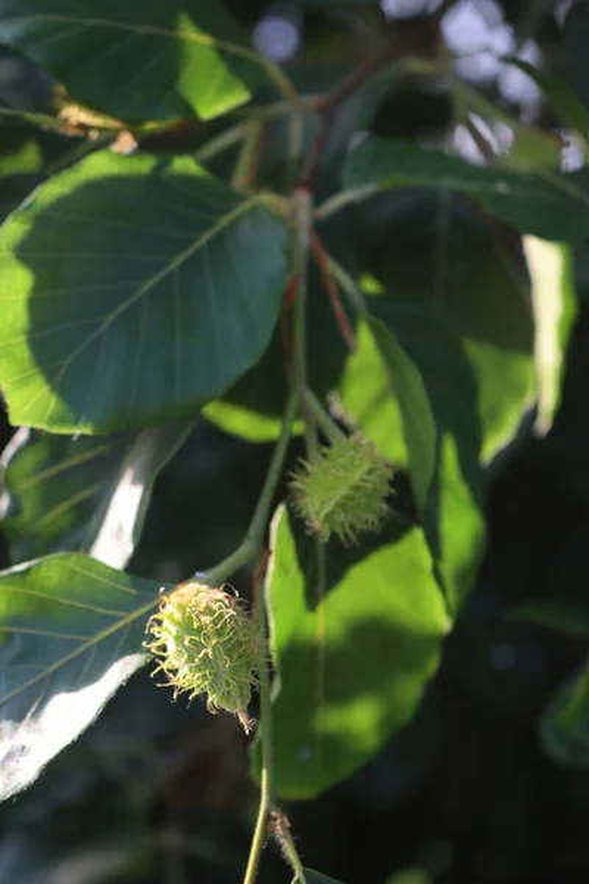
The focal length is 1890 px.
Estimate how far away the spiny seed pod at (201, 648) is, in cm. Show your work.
Edges: (162, 590), (247, 734)
Actual span ~ 2.7 cm
Span in the image = sqrt((247 - 162)**2 + (734 - 590)**2) = 167 px
Distance from the camera = focal length * actual span / span in the image = 1890 * 2.7 / 167 = 30.6 cm
